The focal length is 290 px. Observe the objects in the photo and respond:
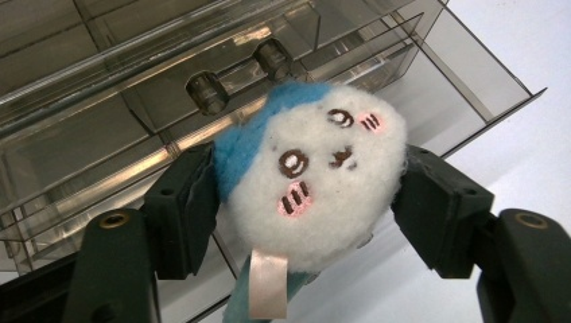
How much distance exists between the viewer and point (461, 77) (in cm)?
20.1

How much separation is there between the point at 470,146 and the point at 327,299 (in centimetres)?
12.8

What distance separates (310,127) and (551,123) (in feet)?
0.663

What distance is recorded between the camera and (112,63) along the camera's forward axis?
3.17 inches

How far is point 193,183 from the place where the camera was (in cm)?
7.5

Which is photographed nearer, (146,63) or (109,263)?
(109,263)

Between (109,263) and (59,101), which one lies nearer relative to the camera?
(109,263)

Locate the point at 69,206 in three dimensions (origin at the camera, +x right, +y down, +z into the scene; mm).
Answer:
(-120, 25, 161)

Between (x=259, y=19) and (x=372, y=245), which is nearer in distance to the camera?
(x=259, y=19)

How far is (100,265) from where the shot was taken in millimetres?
54

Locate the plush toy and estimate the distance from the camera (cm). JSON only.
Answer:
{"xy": [313, 178], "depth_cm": 7.2}

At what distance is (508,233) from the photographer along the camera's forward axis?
6.1 centimetres

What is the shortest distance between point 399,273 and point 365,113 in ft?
0.365

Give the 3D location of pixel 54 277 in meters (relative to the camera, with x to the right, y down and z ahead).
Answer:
(-0.048, 0.024, 0.061)

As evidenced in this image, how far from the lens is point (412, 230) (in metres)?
0.082

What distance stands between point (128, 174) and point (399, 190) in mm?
150

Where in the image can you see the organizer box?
(133, 86)

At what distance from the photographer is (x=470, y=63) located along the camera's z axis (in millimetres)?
205

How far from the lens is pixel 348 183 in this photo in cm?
7.2
